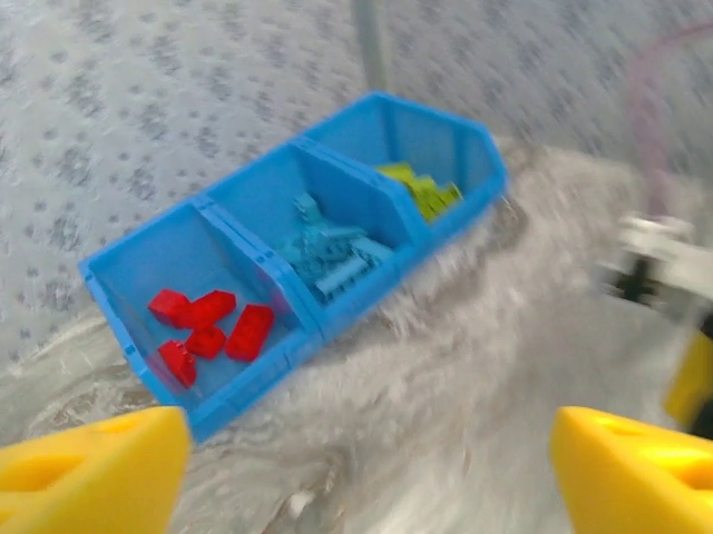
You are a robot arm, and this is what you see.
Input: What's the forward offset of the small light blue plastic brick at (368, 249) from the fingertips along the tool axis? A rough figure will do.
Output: 42 centimetres
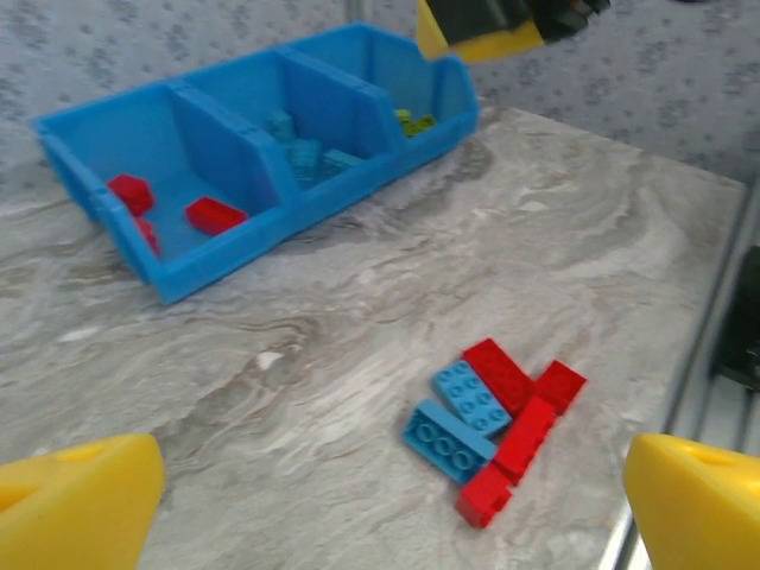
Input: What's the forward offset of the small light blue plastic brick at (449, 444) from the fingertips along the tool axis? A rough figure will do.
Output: 19 centimetres
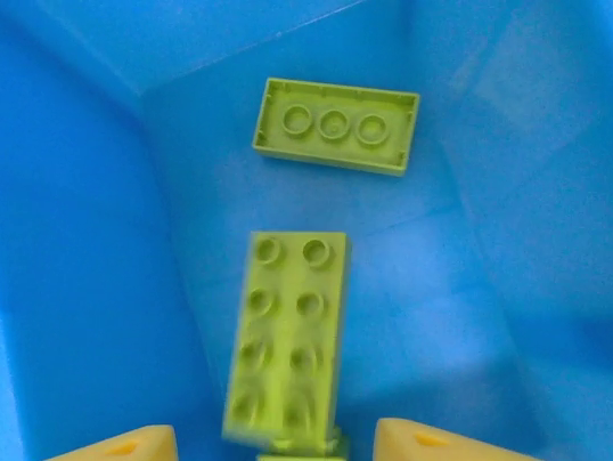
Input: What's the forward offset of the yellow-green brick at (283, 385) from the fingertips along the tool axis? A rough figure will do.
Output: 4 centimetres
